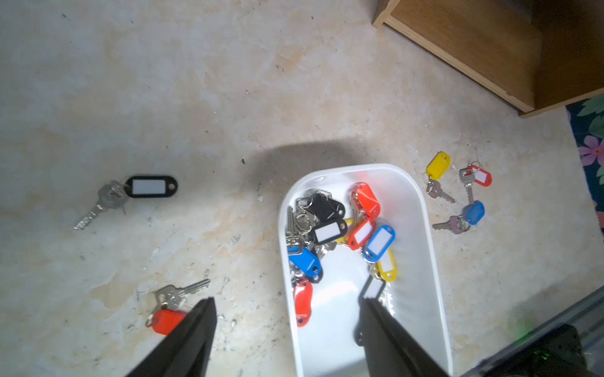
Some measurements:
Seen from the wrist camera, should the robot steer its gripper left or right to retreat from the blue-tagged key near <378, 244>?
Left.
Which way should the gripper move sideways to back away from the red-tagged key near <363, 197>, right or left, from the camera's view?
Left.
